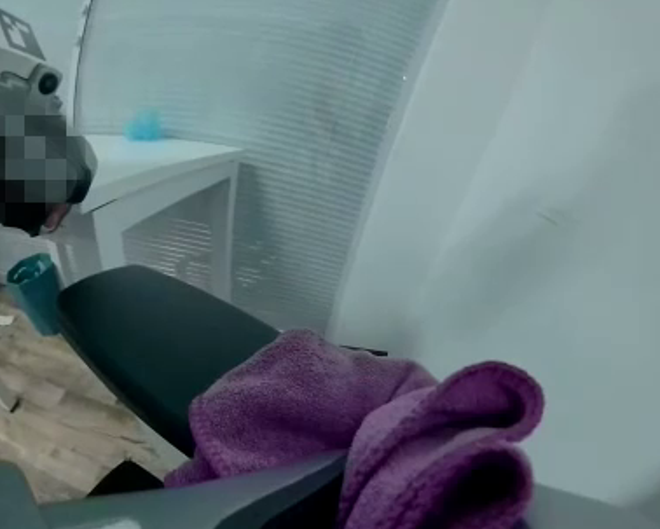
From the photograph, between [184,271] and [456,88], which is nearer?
[456,88]

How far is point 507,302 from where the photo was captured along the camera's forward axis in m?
0.47

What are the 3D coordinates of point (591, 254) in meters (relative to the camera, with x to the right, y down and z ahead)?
(0.405, -0.040, 0.298)

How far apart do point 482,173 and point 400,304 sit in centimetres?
52.7

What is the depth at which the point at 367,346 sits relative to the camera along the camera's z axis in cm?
103.2

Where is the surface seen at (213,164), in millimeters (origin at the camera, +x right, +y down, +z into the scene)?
(-267, -232, 604)

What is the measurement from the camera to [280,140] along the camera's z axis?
0.77m

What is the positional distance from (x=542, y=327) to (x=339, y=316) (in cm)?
71.7

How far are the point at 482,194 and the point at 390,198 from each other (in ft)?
0.90

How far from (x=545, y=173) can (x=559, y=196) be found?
0.275ft

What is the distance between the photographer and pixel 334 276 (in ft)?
3.06

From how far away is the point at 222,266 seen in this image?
90.0 centimetres

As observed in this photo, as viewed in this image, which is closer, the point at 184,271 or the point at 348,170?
the point at 348,170

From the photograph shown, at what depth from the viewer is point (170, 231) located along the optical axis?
861mm

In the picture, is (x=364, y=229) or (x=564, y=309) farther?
(x=364, y=229)

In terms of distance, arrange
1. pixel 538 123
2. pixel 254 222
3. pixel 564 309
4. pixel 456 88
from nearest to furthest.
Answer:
pixel 564 309
pixel 538 123
pixel 456 88
pixel 254 222

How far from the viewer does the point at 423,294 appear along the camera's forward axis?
92.4 centimetres

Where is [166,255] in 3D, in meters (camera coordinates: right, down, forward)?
(-0.573, -0.048, 0.899)

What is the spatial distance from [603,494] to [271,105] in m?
1.07

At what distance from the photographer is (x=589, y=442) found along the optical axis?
0.617ft

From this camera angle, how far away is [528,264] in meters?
0.44

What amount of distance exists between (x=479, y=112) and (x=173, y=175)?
2.535 ft

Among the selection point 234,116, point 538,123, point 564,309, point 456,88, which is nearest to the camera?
point 564,309
